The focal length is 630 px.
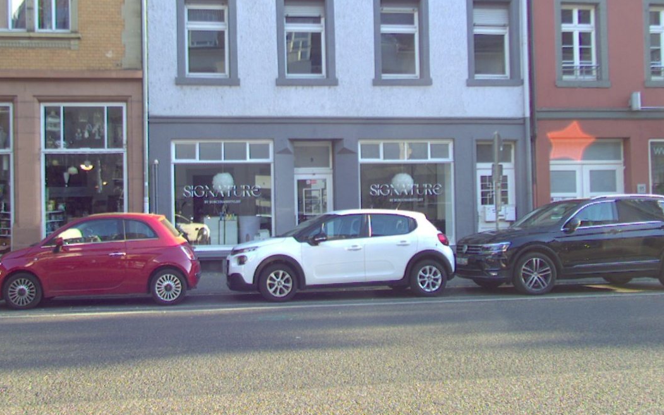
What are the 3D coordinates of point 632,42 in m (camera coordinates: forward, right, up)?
(16.82, 7.45, 4.04)

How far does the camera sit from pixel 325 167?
50.5 feet

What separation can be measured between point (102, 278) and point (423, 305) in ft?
16.3

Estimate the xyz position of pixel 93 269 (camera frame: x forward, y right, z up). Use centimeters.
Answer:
(956, -375, -95)

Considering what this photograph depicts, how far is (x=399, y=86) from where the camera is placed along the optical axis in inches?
604

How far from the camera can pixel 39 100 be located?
13294 millimetres

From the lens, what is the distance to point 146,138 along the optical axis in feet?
45.1

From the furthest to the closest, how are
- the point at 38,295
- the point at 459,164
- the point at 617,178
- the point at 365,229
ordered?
the point at 617,178, the point at 459,164, the point at 365,229, the point at 38,295

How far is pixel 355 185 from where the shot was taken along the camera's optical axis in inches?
595

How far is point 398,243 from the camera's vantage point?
1067 centimetres

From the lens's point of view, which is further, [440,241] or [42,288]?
[440,241]

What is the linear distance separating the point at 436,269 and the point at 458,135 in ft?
18.7

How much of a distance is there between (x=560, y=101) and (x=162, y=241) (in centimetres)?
1091

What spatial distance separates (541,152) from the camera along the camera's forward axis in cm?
1615

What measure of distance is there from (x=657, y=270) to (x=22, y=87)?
42.4ft

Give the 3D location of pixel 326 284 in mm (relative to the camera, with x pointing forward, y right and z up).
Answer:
(10399, -111, -1226)

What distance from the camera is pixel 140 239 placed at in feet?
32.5

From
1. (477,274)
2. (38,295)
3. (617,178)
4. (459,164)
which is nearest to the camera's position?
(38,295)

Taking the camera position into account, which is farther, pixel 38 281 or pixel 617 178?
pixel 617 178

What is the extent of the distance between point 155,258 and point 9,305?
2333mm

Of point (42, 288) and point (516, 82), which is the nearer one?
point (42, 288)

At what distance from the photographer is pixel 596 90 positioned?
16.6 m

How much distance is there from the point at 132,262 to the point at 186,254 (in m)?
0.86
